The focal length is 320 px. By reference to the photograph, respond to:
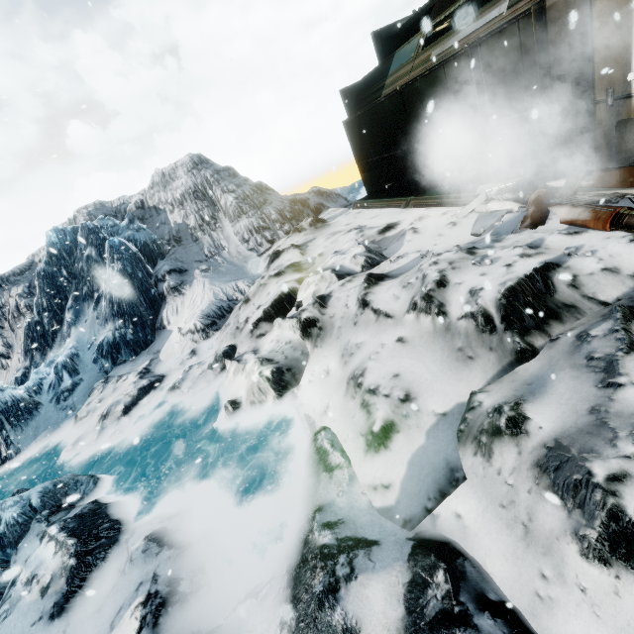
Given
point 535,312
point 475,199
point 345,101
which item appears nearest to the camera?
point 535,312

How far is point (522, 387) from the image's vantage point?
317cm

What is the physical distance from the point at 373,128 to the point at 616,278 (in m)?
8.56

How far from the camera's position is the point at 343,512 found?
11.2 feet

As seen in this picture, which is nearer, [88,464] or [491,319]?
[491,319]

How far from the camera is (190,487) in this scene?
16.6ft

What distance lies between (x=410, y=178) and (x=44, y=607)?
11.6 meters

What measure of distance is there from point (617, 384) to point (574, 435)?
54 centimetres

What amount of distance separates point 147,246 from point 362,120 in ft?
32.5

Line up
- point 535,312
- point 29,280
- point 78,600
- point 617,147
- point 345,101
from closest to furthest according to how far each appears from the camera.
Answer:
1. point 535,312
2. point 78,600
3. point 617,147
4. point 345,101
5. point 29,280

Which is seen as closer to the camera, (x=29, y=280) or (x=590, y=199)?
(x=590, y=199)

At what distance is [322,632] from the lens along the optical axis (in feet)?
8.46

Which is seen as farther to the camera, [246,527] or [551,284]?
[246,527]

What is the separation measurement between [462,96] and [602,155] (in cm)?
313

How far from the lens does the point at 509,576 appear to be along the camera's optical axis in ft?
8.17

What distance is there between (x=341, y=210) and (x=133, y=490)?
11566mm

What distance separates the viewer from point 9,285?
1553cm

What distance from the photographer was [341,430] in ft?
14.3

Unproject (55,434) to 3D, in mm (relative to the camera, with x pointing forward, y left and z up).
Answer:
(8625, 7102, -3194)

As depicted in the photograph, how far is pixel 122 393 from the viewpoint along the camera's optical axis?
8.43 m

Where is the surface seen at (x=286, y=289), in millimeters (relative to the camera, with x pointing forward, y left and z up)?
(7746, 738, 666)

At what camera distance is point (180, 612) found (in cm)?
337

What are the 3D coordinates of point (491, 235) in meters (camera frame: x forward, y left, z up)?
(5.52, -3.05, 1.42)
